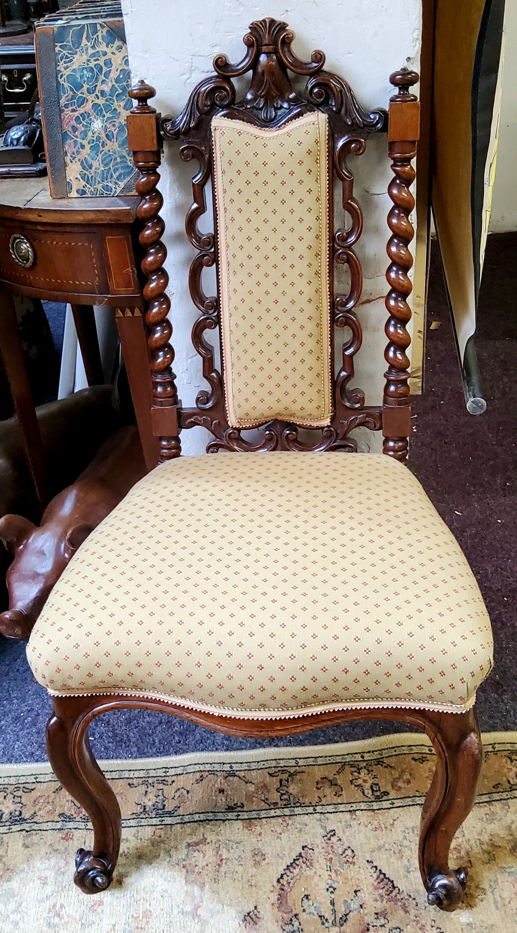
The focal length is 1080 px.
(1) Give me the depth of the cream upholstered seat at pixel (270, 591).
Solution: 3.9 feet
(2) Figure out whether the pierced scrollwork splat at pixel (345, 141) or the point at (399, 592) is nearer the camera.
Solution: the point at (399, 592)
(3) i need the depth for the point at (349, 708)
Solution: 3.9 feet
